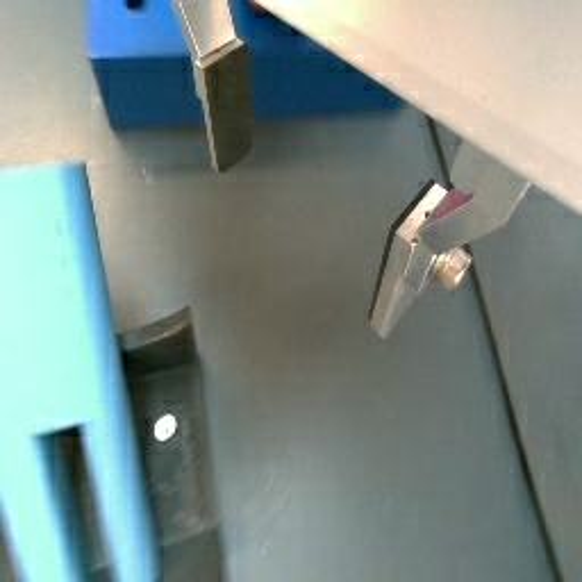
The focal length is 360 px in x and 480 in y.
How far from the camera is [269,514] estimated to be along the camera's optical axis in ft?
0.670

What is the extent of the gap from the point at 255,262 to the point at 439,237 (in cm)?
15.7

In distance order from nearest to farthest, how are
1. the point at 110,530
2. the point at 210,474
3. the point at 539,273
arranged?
the point at 110,530
the point at 210,474
the point at 539,273

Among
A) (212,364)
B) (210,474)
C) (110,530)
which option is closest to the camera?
(110,530)

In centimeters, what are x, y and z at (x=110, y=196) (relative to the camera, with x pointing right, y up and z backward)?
(-11.6, 4.7, -23.5)

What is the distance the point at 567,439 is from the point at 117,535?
0.262 metres

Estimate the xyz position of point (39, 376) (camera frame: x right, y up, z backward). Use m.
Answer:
(-0.092, -0.024, -0.132)

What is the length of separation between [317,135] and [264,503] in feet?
0.662

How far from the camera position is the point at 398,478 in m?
0.223

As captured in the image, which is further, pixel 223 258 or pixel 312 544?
pixel 223 258

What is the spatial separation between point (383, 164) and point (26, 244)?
0.242 meters

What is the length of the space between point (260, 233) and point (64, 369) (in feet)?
0.468

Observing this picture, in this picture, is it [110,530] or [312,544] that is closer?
[110,530]

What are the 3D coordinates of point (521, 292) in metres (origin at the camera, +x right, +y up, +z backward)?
(0.166, -0.001, -0.245)

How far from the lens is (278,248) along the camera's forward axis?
0.812 ft

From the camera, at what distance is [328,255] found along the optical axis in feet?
0.831

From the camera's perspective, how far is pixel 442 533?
0.220 metres

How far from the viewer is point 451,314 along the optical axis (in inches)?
10.24

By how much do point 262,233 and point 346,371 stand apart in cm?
9.1

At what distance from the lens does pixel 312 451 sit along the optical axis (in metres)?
0.218

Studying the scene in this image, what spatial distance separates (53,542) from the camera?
0.485ft

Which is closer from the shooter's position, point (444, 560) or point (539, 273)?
point (444, 560)

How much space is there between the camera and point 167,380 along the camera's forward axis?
205mm
